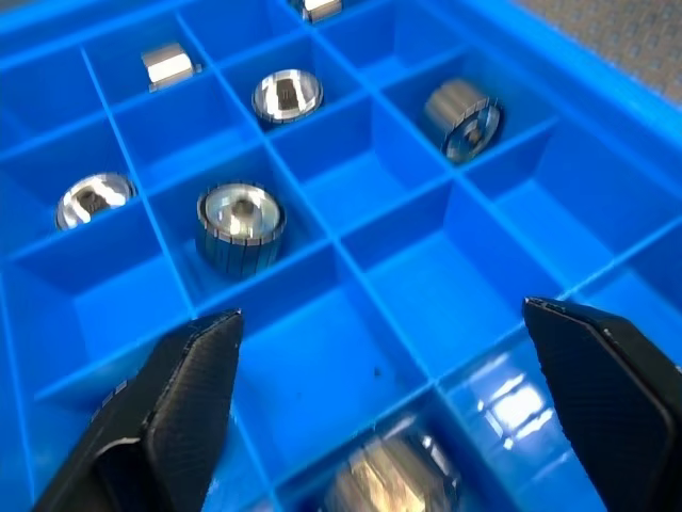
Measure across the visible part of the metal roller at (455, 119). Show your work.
Actual span ~ 3.2 cm
Endpoints: (427, 102), (491, 140)
Span in the image = sqrt((491 - 427)**2 + (140 - 102)**2) = 74 px
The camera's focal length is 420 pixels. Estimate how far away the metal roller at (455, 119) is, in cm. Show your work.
Depth = focal length * actual span / span in the image = 420 * 3.2 / 74 = 18.2 cm
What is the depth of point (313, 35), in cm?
19.3
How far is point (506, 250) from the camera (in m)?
0.149
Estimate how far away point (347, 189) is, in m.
0.194
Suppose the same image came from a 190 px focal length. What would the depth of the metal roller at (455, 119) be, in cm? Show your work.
Depth = focal length * actual span / span in the image = 190 * 3.2 / 74 = 8.2 cm
